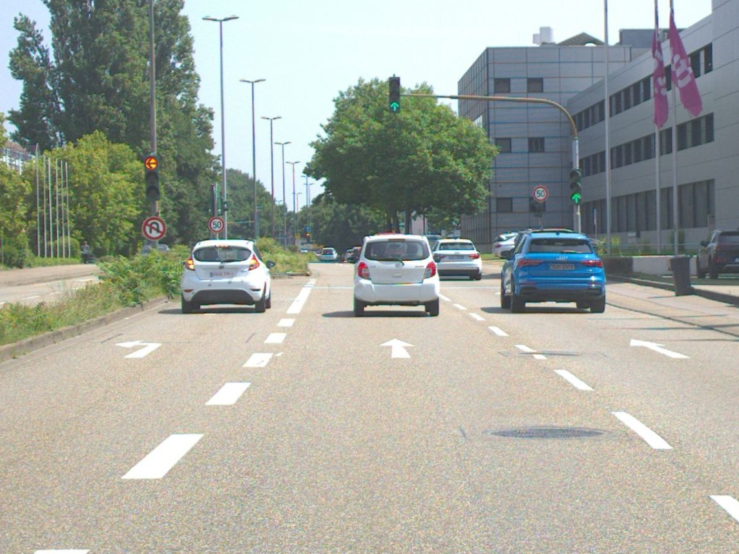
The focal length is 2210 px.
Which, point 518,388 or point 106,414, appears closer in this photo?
point 106,414

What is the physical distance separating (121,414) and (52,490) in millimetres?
5504

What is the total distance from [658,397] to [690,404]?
698mm

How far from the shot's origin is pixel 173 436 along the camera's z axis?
16640mm

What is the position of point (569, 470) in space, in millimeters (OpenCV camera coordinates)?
(1311, 1263, 14507)

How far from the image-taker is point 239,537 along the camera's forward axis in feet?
36.5

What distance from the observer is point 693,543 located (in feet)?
36.5

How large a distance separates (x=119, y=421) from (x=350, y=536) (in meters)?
7.03

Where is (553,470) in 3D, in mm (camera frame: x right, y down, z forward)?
(1211, 1262, 14517)

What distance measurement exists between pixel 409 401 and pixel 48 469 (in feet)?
21.1

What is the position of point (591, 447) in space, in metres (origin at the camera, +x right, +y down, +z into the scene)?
(1.60, 1.22, 15.88)

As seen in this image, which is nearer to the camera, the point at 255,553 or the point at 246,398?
the point at 255,553

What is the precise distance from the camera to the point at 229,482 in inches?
536

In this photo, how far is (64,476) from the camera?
546 inches

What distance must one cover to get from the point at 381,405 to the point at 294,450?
13.4 ft

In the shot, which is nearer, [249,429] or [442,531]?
[442,531]

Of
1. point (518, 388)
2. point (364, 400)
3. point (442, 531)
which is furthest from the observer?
point (518, 388)

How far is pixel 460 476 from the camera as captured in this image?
1401 cm

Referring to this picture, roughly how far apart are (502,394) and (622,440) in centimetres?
489

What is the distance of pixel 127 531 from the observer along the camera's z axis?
37.4 ft

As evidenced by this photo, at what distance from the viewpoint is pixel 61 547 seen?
1095cm

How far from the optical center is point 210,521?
11717mm

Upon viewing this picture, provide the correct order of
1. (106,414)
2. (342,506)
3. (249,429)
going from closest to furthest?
(342,506) < (249,429) < (106,414)
